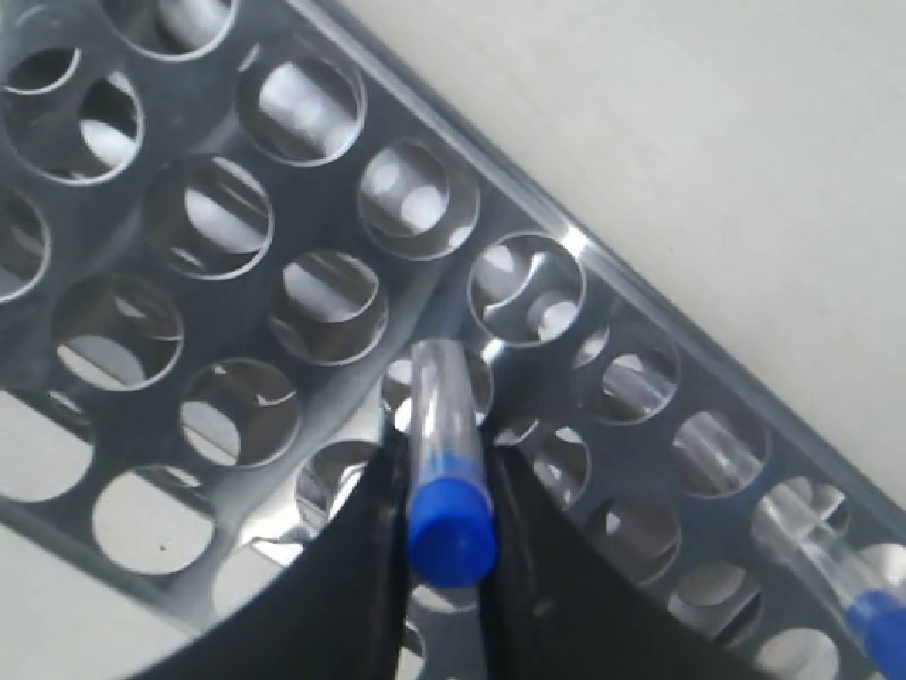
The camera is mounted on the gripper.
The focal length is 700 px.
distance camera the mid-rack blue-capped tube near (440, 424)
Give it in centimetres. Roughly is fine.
About 12 cm from the camera.
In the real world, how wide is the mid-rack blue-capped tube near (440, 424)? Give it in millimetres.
Just about 11 mm.
